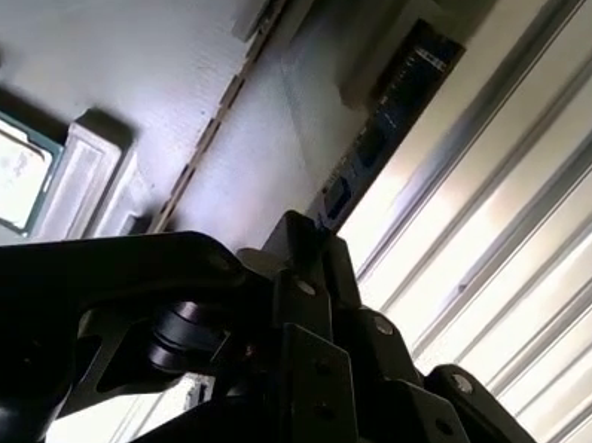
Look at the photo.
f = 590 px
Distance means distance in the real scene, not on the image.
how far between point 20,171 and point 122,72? 4.6 centimeters
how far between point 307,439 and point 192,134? 14.0 centimeters
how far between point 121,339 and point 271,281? 3.3 centimeters
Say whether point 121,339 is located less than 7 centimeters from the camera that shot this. No
